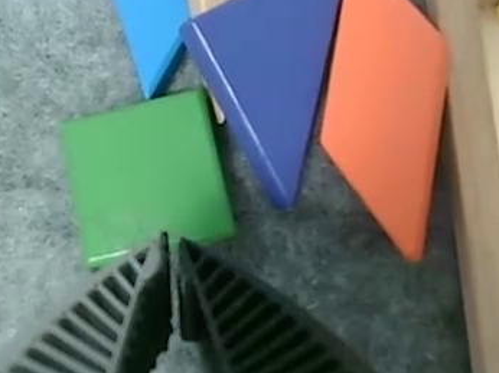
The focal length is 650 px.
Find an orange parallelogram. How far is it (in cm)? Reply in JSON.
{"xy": [382, 108], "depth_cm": 14.4}
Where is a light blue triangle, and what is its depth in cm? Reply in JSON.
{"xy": [150, 20], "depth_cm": 15.7}
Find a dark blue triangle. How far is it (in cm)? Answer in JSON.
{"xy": [274, 71], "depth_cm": 14.3}
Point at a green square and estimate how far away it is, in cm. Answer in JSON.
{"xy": [146, 174], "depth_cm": 14.1}
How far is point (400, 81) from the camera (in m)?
0.14
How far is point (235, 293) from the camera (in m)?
0.11
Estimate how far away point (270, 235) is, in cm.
15.1
